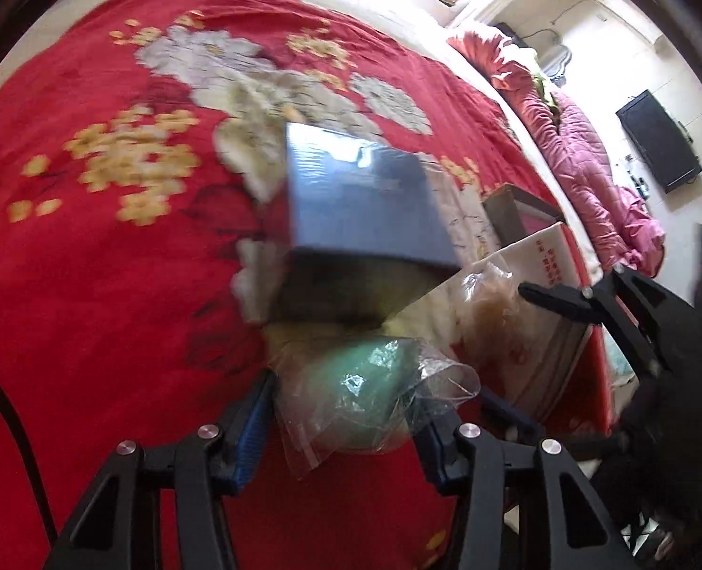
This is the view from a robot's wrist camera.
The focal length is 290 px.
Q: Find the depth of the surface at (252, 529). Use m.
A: 0.091 m, roughly.
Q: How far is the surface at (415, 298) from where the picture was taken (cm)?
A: Approximately 14.3 cm.
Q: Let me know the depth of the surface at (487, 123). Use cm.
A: Looks like 40.4 cm.
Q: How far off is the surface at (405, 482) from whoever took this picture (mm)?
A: Looks like 134 mm.
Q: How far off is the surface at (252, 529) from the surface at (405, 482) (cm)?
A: Approximately 8.7 cm.
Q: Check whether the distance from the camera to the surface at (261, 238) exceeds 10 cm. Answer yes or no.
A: yes
